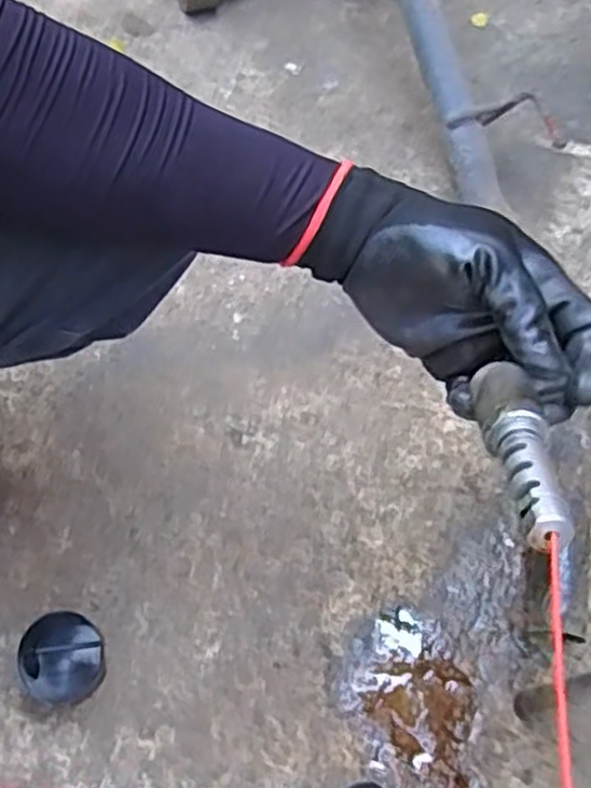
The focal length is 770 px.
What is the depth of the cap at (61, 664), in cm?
60.6
